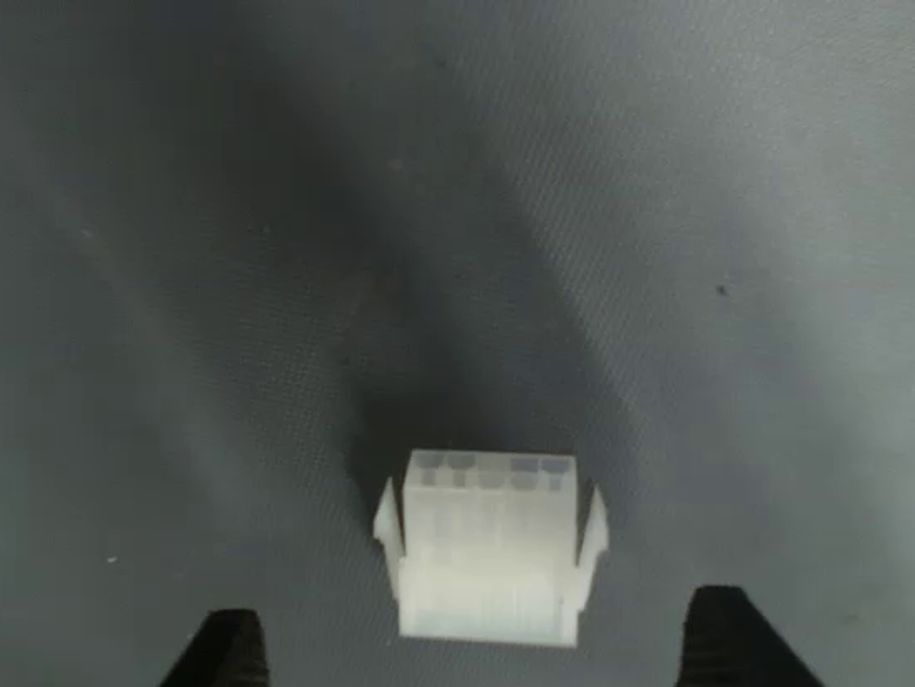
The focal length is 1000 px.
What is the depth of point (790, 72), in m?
0.113
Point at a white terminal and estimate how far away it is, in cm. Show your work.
Position in the image: (485, 562)
Opposite edges: (380, 542), (601, 553)
Apparent size = √((601 - 380)² + (553 - 542)²) = 221 px
True size ≈ 3.0 cm
Depth = focal length · true size / apparent size = 1000 · 3.0 / 221 = 13.6 cm
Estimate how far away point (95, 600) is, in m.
0.158
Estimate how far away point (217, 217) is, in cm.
12.8
